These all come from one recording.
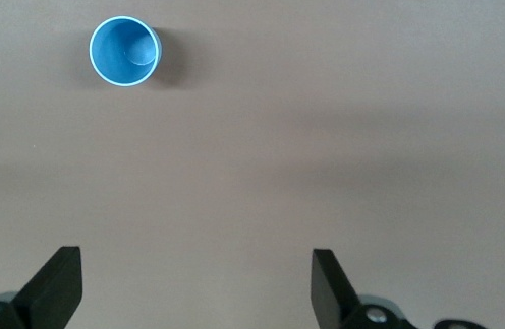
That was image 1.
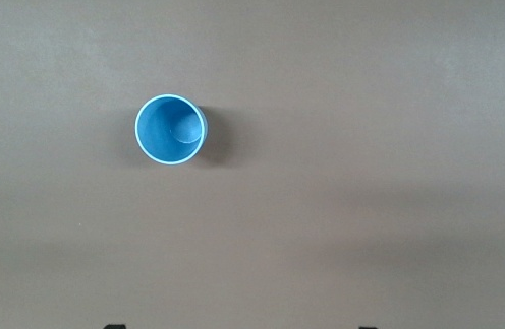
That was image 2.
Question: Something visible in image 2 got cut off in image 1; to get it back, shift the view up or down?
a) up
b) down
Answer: a

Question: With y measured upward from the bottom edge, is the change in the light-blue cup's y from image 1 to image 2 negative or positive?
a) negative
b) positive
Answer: a

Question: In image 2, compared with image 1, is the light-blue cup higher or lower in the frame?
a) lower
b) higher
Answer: a

